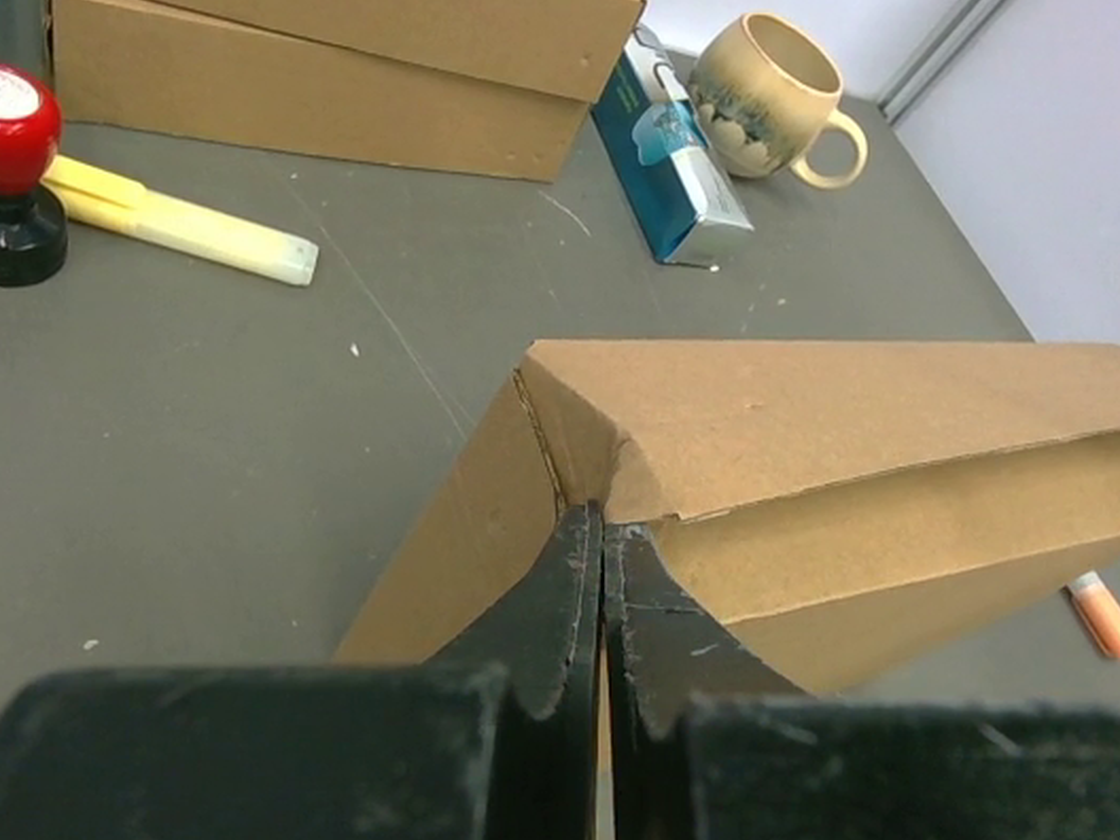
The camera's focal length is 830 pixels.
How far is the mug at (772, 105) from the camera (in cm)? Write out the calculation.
Physical size ≈ 12.5 cm
Edges: (732, 23), (812, 185)
Apparent size = √((812 - 732)² + (185 - 23)²) = 181 px
Depth = focal length · physical size / apparent size = 830 · 12.5 / 181 = 57.3 cm
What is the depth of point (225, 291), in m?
0.36
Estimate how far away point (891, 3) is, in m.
0.77
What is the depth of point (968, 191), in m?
0.82
